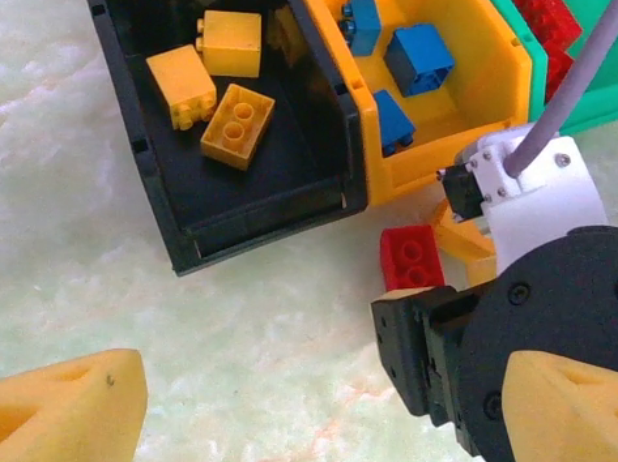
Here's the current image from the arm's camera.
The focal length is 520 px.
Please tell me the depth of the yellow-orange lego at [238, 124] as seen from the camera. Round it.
33 centimeters

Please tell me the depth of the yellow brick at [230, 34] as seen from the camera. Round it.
35 centimeters

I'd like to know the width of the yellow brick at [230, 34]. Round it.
4 centimeters

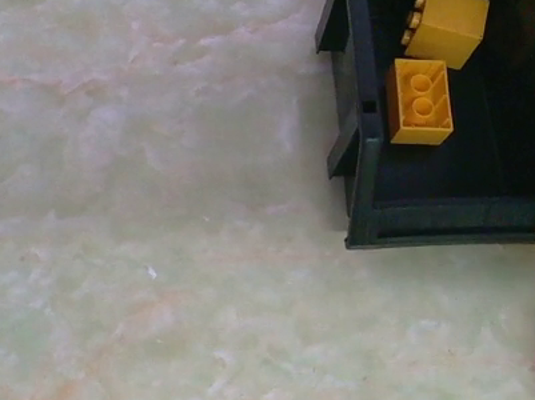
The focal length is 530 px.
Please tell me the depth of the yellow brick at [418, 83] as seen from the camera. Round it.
32 centimeters

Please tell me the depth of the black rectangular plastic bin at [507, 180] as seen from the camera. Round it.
32 centimeters

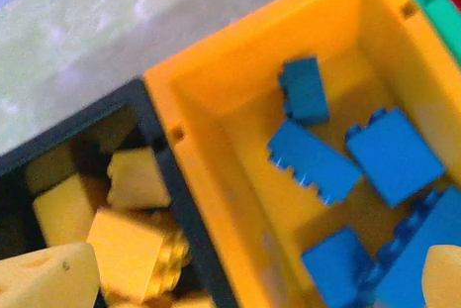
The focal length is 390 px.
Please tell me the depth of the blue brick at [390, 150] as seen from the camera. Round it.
19 centimeters

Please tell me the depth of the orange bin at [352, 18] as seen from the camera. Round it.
20 centimeters

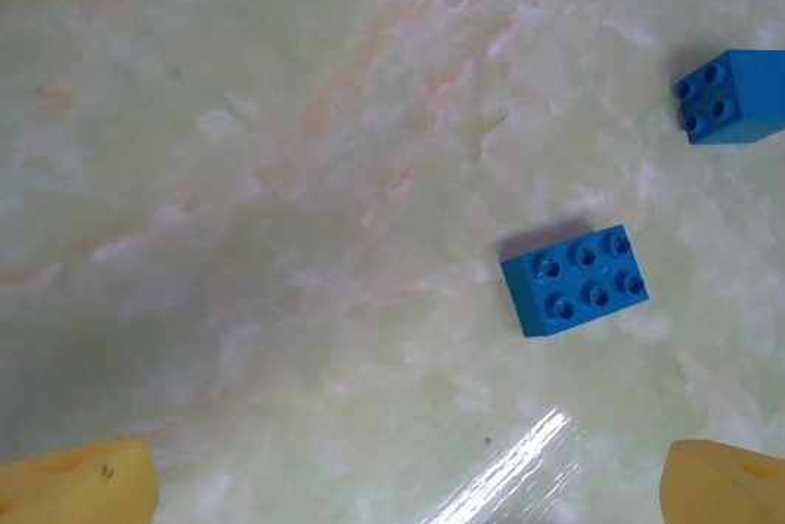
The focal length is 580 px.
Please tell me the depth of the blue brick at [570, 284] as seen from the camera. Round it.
22 centimeters

